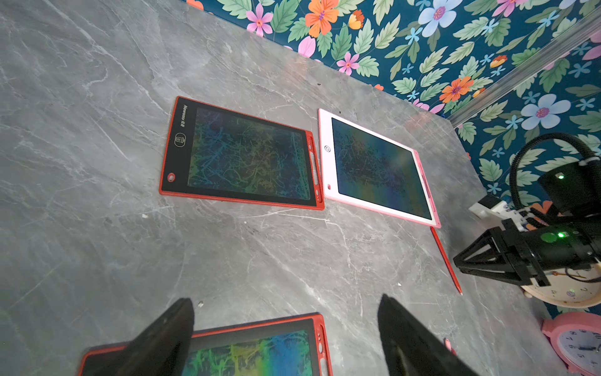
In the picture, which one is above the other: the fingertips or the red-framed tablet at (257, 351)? The fingertips.
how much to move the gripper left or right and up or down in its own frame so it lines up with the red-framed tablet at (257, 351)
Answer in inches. Left: 1.4 in / down: 5.7 in.
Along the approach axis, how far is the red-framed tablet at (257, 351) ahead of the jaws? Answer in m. Approx. 0.057 m.
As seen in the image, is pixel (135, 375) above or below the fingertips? Below.
